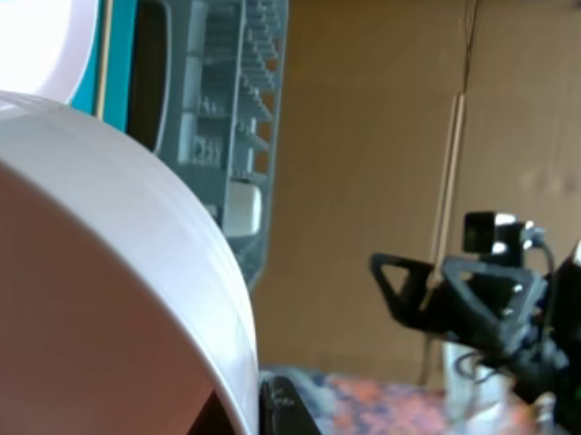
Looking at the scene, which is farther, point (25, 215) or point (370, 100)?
point (370, 100)

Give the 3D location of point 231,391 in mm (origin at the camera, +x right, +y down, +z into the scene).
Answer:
(-8, 23, 70)

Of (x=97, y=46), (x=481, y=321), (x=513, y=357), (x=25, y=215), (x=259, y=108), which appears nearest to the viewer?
(x=25, y=215)

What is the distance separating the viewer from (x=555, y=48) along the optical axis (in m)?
1.044

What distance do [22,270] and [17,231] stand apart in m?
0.011

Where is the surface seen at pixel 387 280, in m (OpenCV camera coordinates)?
(0.091, 0.060, 0.518)

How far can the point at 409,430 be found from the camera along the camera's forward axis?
1.167 meters

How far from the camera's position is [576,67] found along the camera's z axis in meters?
1.044

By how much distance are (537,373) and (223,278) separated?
0.489 m

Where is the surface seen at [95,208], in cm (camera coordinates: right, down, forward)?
(-2.7, -0.1, 7.2)

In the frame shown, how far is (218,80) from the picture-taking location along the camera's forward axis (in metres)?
0.492

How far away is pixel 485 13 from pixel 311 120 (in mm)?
392

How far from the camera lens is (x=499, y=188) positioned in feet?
3.457

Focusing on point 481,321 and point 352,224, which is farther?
point 352,224

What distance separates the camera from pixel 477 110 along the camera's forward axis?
105.2cm

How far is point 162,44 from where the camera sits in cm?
48.3

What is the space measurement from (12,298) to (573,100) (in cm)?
113.1

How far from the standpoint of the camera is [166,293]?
0.070 meters

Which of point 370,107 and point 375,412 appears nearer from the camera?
point 370,107

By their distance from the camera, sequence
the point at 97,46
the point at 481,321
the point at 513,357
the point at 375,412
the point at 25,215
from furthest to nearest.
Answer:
the point at 375,412, the point at 513,357, the point at 481,321, the point at 97,46, the point at 25,215

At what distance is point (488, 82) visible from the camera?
41.35 inches

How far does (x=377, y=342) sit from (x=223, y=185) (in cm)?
68.3
